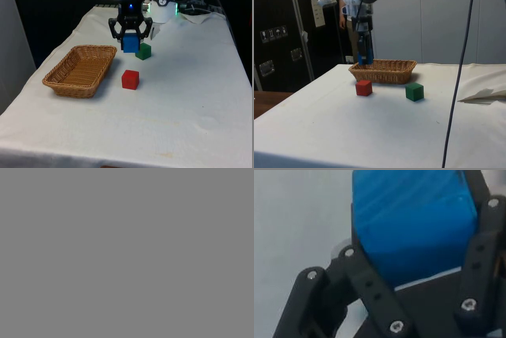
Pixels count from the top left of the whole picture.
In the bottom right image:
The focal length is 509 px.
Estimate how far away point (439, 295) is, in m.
0.15
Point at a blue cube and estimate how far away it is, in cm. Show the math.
Pixel: (413, 208)
Endpoints: (357, 235), (470, 194)
Span in the image = √((470 - 357)² + (235 - 194)²) = 120 px
Physical span ≈ 4.1 cm
Depth = focal length · physical span / span in the image = 509 · 4.1 / 120 = 17.4 cm
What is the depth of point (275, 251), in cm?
44.2
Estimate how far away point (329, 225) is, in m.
0.43
